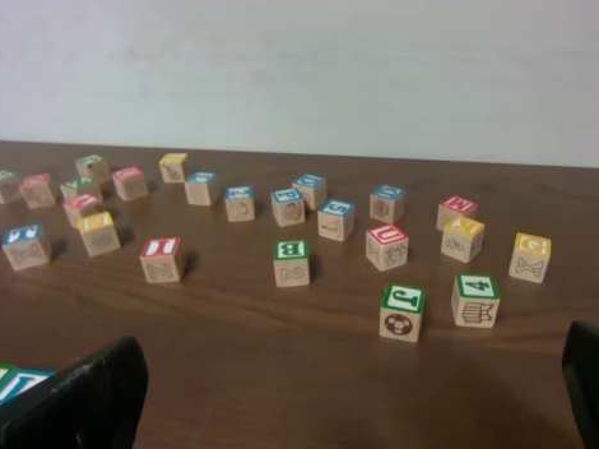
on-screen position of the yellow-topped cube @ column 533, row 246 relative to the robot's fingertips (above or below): above
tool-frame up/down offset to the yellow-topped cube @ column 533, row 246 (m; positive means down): 0.106
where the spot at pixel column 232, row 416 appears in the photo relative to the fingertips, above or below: below
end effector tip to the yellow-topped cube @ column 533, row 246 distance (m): 0.323
